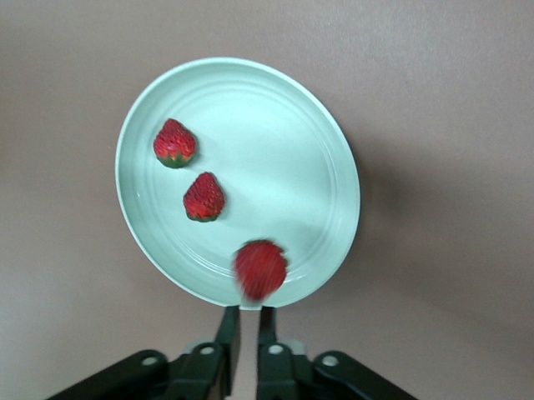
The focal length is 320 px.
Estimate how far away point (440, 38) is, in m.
0.201
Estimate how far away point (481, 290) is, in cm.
24.2
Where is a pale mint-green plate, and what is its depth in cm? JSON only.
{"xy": [277, 153], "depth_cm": 24.7}
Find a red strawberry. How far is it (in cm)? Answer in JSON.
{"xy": [175, 143], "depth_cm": 24.8}
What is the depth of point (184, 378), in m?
0.094
